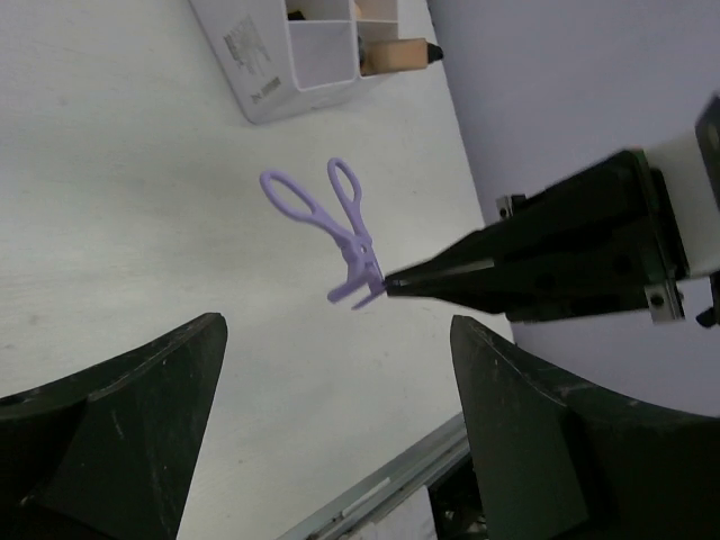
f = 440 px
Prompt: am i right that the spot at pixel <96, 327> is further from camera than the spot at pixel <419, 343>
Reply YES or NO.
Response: NO

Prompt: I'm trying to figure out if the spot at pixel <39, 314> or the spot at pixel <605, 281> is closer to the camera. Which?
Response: spot at pixel <605, 281>

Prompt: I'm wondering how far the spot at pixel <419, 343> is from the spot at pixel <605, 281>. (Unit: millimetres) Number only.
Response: 357

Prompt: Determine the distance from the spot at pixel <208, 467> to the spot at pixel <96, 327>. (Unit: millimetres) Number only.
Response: 128

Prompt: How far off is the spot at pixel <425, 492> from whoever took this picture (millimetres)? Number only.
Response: 486

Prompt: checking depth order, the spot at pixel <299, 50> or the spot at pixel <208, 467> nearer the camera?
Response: spot at pixel <208, 467>

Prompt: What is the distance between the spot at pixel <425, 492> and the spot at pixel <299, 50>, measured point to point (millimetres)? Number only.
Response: 480

